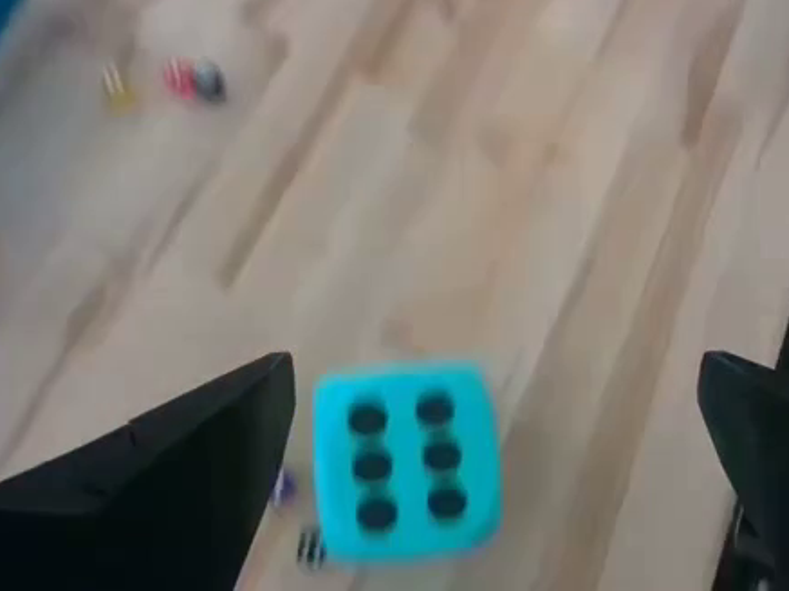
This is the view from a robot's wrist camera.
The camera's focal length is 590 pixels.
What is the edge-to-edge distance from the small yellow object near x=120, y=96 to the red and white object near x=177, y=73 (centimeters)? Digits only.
2.0

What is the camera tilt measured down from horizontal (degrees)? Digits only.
78

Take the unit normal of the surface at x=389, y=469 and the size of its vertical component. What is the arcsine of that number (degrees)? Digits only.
89

